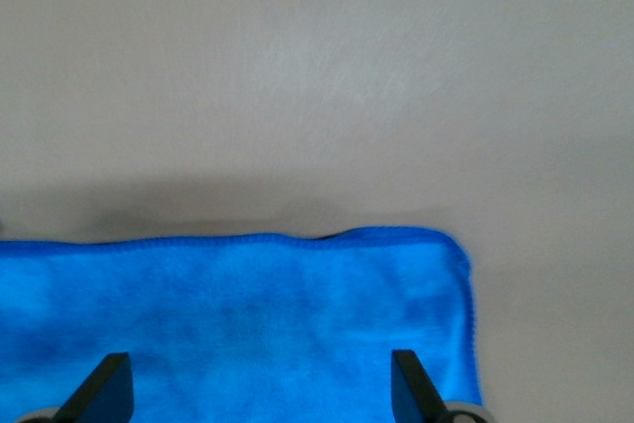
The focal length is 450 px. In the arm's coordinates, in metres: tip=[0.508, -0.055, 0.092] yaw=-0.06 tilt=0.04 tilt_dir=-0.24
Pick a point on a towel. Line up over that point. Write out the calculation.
Towel: at (261, 337)
Where the gripper would land: (264, 288)
Gap right in the picture: about -0.002 m
Gap up in the picture: about -0.028 m
Picture right, in the arm's axes = (cos(yaw), sin(yaw)) = (cos(-0.06), sin(-0.06)) = (0.998, -0.060)
Picture up, in the arm's axes = (-sin(yaw), cos(yaw)) = (0.060, 0.998)
Move = gap right * picture right + gap up * picture up = -0.002 * (0.998, -0.060) + (-0.028) * (0.060, 0.998) = (-0.004, -0.028) m
Target = tip + move = (0.508, -0.055) + (-0.004, -0.028) = (0.504, -0.083) m
Length of the move = sqrt((-0.004)^2 + (-0.028)^2) = 0.028 m
Lined up to begin with (within 0.02 m)? 0.028 >= 0.02, so no
